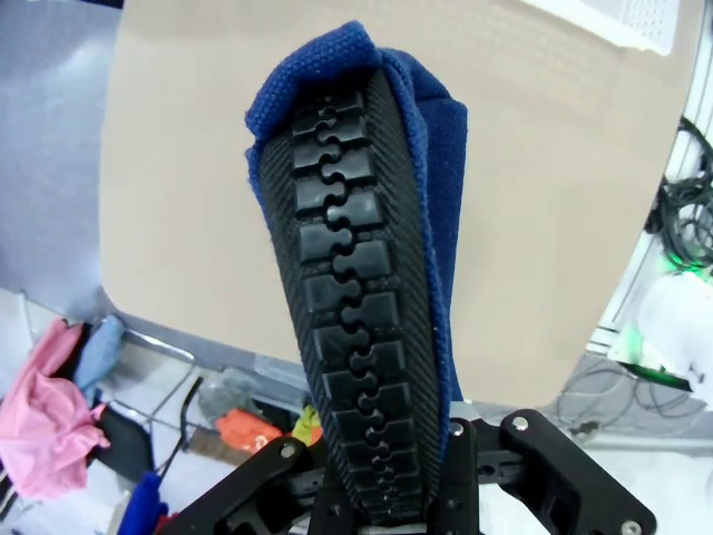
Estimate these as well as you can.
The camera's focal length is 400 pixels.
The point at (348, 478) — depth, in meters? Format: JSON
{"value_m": 0.076}
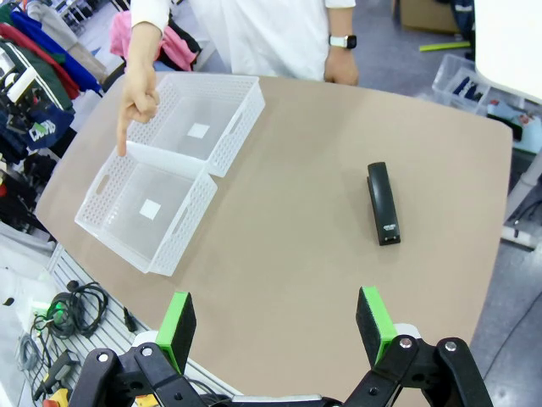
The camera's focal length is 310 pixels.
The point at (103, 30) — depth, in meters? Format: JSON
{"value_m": 3.860}
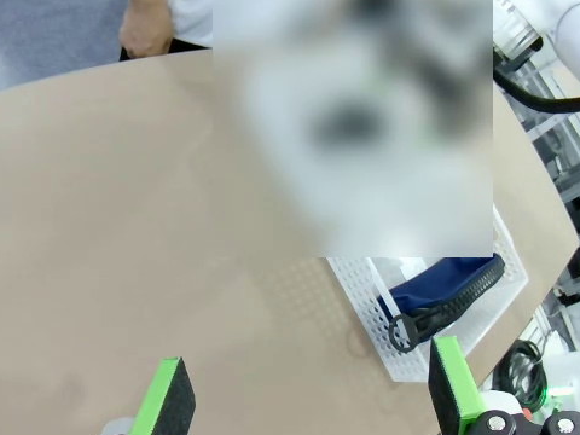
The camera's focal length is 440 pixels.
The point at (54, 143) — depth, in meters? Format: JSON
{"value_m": 0.412}
